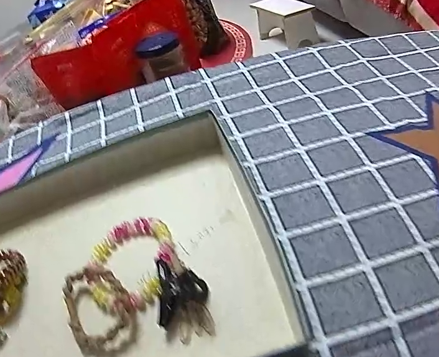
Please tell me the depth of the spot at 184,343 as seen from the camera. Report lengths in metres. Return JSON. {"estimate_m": 0.199}
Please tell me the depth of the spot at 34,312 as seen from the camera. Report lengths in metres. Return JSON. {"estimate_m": 0.236}
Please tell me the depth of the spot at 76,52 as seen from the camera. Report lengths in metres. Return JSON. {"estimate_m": 0.674}
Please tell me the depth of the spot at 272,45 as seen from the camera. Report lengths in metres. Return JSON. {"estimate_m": 1.732}
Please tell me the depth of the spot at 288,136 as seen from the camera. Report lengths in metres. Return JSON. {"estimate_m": 0.321}
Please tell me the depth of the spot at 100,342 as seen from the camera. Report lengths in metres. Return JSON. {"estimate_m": 0.200}
